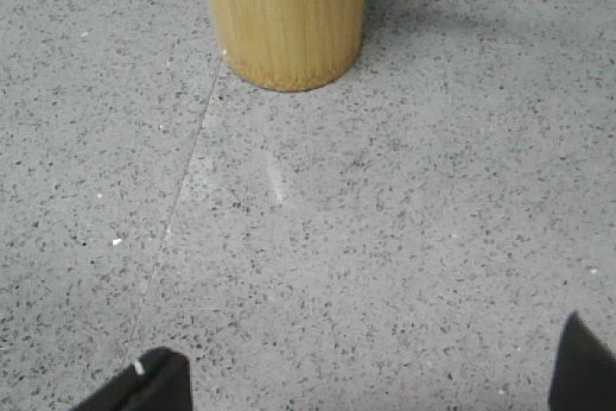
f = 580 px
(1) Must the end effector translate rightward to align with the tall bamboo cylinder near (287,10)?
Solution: no
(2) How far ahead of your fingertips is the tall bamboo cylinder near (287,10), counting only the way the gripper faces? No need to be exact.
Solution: About 18 centimetres.
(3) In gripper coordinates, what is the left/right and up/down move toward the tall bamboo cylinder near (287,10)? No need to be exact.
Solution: 4 centimetres to the left, 7 centimetres up.
